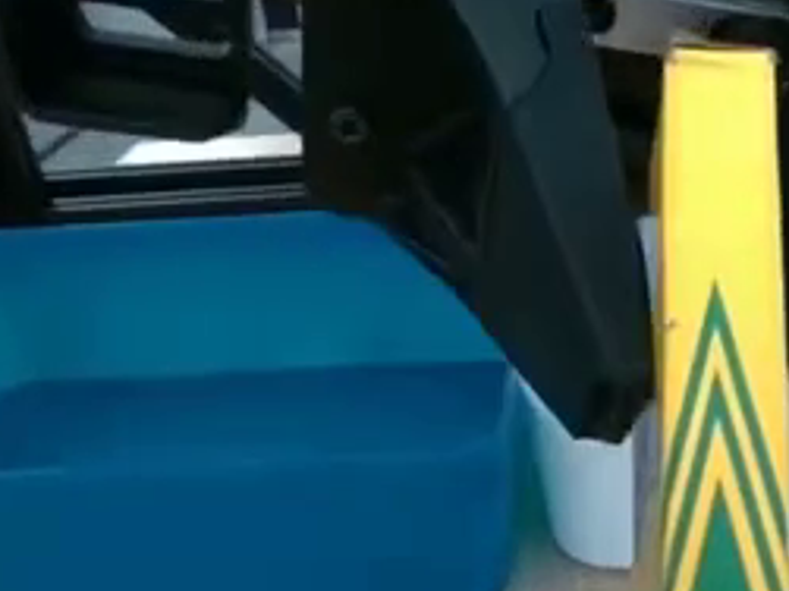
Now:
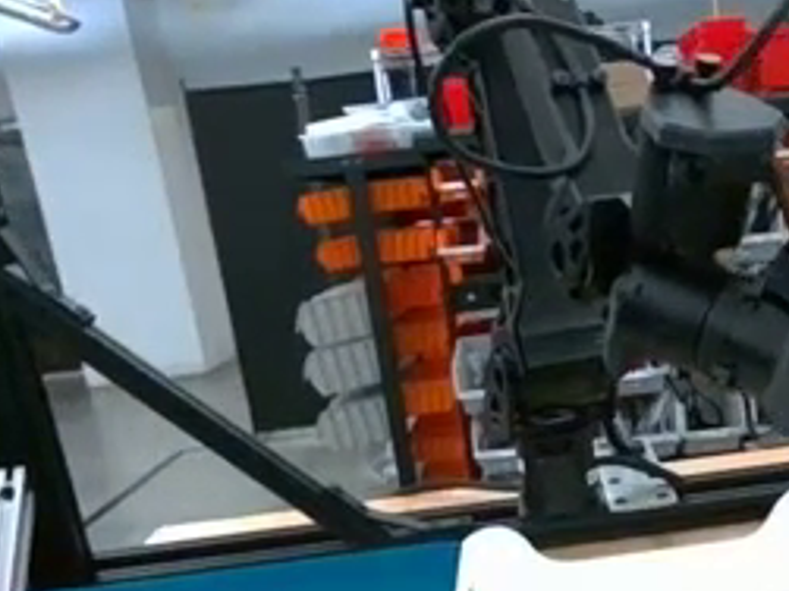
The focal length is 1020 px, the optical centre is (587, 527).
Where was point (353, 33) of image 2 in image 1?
out of view
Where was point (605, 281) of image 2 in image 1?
out of view
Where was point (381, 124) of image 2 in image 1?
out of view
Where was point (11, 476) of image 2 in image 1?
out of view
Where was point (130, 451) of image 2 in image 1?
hidden
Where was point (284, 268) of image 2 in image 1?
out of view
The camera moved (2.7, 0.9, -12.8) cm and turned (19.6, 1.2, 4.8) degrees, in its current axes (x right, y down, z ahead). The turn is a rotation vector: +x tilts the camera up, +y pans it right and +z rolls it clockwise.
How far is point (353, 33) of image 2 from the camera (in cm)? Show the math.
Same point in image 1: out of view, so can't triangulate
Depth by eye ≈ 414.0 cm
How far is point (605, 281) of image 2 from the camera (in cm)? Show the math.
Same point in image 1: out of view, so can't triangulate
Depth by eye ≈ 53.8 cm
